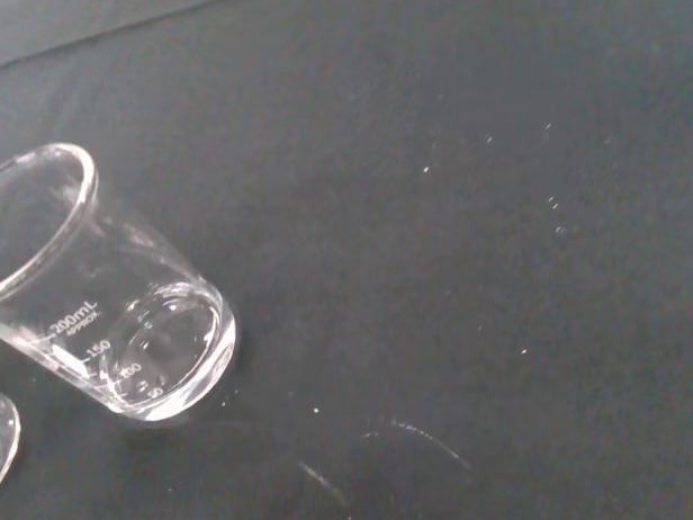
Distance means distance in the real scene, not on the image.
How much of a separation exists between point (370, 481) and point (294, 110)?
21.1cm

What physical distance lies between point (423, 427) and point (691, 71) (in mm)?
180

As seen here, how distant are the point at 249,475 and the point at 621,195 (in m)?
0.17

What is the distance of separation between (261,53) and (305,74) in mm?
47

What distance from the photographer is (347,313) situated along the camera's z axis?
275 mm

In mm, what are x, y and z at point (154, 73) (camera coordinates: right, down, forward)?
(-125, -122, 454)

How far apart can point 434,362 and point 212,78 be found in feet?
0.84

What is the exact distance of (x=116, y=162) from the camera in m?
0.41

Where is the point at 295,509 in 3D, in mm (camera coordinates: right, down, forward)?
(-17, 85, 235)

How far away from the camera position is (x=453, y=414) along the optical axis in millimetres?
232

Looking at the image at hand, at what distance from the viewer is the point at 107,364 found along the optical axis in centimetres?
24.8

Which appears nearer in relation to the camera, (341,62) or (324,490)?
(324,490)

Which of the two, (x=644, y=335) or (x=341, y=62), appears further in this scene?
(x=341, y=62)

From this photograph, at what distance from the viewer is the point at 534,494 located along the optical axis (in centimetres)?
20.7

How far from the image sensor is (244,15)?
0.45 meters

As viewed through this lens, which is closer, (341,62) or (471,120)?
(471,120)

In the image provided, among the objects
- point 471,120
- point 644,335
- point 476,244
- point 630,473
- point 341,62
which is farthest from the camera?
point 341,62

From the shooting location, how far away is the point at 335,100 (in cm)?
36.1

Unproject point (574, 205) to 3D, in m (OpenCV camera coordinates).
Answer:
(0.087, -0.021, 0.263)

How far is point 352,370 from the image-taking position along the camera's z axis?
259 mm

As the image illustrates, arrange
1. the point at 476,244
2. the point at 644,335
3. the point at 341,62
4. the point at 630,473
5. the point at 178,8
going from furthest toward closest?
the point at 178,8, the point at 341,62, the point at 476,244, the point at 644,335, the point at 630,473

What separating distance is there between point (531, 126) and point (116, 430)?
8.52 inches

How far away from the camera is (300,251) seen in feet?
1.00
